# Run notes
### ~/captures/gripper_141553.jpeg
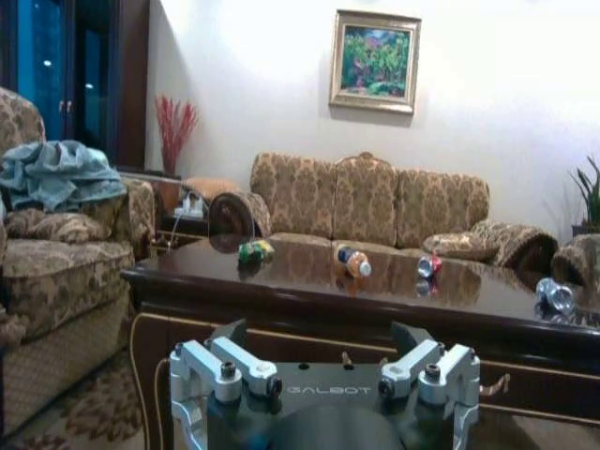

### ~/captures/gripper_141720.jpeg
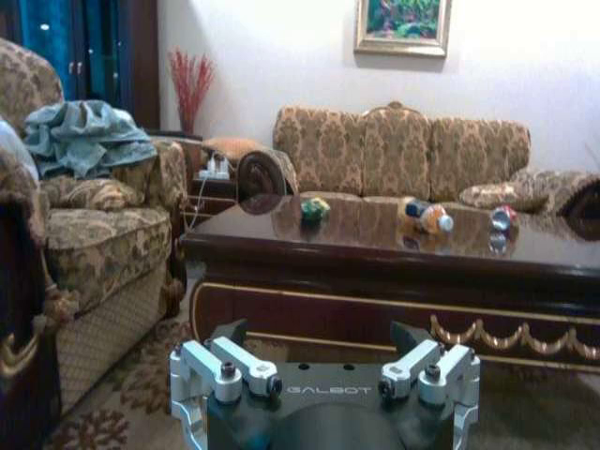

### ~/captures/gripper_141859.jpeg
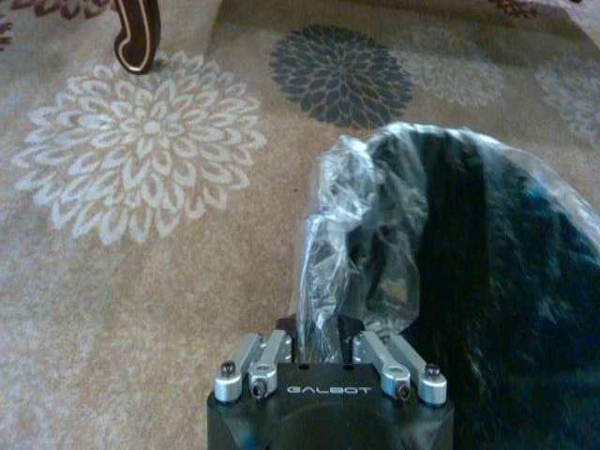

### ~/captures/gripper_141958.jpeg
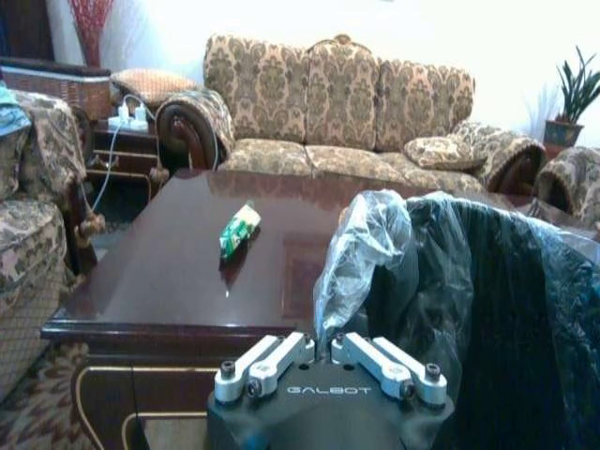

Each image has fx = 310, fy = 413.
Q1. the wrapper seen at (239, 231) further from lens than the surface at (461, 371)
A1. Yep

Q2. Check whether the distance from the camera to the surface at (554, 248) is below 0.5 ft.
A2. Nope

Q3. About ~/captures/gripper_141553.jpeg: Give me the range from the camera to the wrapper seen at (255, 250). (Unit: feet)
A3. 3.5 ft

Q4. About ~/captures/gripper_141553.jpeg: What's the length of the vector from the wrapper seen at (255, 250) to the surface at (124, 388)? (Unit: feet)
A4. 2.7 ft

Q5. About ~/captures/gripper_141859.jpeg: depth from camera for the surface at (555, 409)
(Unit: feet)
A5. 0.7 ft

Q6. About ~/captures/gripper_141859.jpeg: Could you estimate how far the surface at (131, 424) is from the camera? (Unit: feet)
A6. 1.2 ft

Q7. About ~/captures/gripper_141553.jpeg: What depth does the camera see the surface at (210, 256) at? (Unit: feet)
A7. 3.5 ft

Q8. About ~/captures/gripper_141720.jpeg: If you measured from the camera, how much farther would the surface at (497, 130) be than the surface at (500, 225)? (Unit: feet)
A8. 4.6 ft

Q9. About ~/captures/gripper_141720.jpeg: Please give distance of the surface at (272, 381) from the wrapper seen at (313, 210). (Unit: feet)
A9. 2.6 ft

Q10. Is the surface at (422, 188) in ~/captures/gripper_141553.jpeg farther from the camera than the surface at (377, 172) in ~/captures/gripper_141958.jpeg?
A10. Yep

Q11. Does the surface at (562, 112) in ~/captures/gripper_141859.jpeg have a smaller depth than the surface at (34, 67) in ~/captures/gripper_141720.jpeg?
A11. Yep

